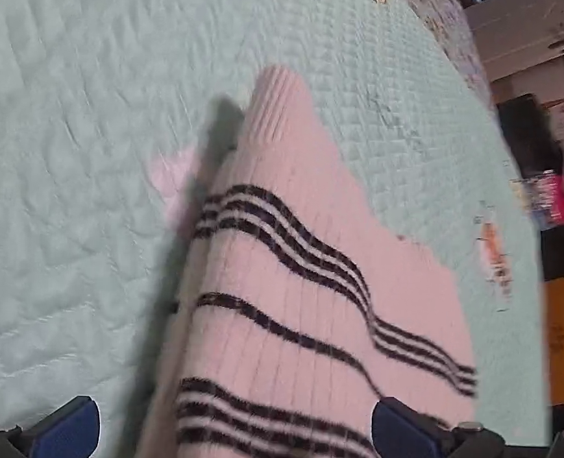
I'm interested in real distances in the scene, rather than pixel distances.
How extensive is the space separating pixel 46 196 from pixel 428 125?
20.68 inches

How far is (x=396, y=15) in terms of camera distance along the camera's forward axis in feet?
2.23

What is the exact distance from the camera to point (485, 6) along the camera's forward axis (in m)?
2.91

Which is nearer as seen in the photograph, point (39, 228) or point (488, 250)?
point (39, 228)

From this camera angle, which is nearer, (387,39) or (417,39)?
(387,39)

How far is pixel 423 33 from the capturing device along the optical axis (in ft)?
2.56

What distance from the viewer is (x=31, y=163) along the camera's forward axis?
16.9cm

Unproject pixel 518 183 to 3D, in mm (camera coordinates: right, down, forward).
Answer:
(542, -116, 1011)

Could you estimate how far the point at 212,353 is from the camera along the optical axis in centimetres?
16.3

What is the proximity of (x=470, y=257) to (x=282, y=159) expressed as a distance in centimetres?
43.0

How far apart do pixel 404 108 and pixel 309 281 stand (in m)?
0.40

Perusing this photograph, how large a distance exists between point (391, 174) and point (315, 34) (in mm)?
146

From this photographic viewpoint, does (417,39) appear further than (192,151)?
Yes

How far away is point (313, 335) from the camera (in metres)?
0.20

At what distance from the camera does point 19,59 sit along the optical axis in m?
0.18

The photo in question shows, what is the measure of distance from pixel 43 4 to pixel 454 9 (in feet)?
4.28

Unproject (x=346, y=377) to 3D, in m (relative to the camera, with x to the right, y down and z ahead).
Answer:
(0.029, 0.065, 0.207)

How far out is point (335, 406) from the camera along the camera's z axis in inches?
7.65

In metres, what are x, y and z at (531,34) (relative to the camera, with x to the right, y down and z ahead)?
(1.506, -1.194, 2.460)

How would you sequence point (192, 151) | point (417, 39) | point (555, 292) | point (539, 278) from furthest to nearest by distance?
point (555, 292), point (539, 278), point (417, 39), point (192, 151)

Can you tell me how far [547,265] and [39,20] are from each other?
1.58 m

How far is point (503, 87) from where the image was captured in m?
2.43

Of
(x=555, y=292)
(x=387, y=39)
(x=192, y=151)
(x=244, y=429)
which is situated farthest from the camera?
(x=555, y=292)
